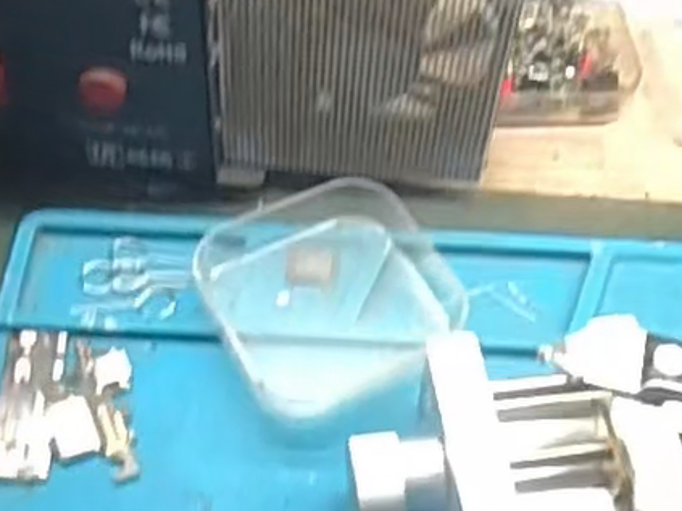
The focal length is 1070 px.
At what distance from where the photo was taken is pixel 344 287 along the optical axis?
0.305 meters

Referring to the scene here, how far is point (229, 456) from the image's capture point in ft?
0.899

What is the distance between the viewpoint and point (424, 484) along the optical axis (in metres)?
0.248

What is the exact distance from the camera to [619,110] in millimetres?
363

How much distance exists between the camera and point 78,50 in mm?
282

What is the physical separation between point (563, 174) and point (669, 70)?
0.063 m

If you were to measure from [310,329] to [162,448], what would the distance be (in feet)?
0.165

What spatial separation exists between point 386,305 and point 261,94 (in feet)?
0.229

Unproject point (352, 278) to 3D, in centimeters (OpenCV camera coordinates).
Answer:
(0.3, 0.7, 30.8)

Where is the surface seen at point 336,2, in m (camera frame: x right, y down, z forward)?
(-0.001, -0.067, 0.284)

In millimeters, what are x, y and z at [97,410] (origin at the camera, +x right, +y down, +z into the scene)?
(-63, 40, 280)

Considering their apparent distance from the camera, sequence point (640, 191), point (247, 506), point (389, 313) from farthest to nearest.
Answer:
point (640, 191) → point (389, 313) → point (247, 506)

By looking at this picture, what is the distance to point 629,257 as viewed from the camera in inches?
12.40

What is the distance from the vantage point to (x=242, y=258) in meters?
0.308

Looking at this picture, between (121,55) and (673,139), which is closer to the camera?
(121,55)

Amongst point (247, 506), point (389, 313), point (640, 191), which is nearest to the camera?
point (247, 506)

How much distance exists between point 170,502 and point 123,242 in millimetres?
84

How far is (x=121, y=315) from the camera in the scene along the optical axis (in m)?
0.299

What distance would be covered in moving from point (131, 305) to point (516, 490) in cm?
12.3

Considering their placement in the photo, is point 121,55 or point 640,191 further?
point 640,191

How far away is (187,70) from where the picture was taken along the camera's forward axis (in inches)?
11.43

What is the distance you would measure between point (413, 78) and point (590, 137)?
8.2 cm

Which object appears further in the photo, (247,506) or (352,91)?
(352,91)
